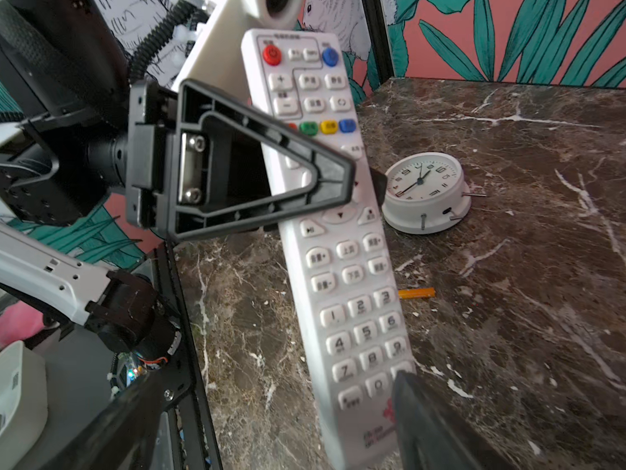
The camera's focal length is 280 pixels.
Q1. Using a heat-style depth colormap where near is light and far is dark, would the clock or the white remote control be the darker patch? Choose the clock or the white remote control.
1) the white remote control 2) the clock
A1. 2)

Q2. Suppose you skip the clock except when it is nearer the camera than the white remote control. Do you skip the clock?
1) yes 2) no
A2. 1)

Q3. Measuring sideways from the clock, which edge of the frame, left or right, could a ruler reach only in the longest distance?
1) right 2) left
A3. 2)

